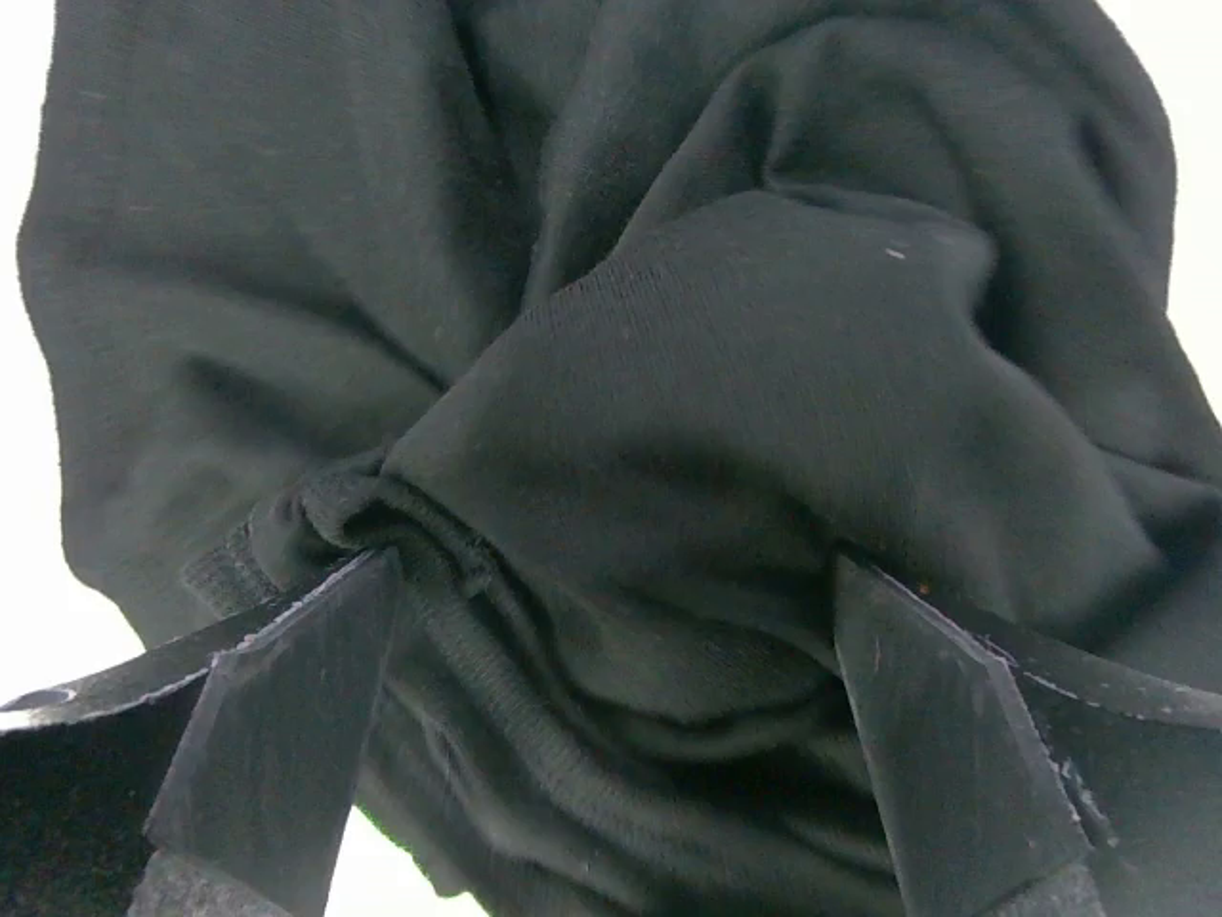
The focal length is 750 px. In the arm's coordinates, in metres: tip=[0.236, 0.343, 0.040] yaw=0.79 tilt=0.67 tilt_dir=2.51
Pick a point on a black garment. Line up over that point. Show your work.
Black garment: at (669, 300)
Going straight down, the gripper lands at: (609, 564)
Error right in the image ≈ 0.012 m
Error up in the image ≈ 0.052 m
Image right, in the arm's axes = (cos(yaw), sin(yaw)) = (cos(0.79), sin(0.79)) = (0.704, 0.710)
Image up, in the arm's axes = (-sin(yaw), cos(yaw)) = (-0.710, 0.704)
Move = error right × image right + error up × image up = 0.012 × (0.704, 0.710) + 0.052 × (-0.710, 0.704) = (-0.028, 0.045) m
New position = tip + move = (0.236, 0.343) + (-0.028, 0.045) = (0.208, 0.388) m
Distance to move = √((-0.028)² + 0.045²) = 0.053 m
Lined up to begin with (within 0.02 m)? 0.053 ≥ 0.02, so no
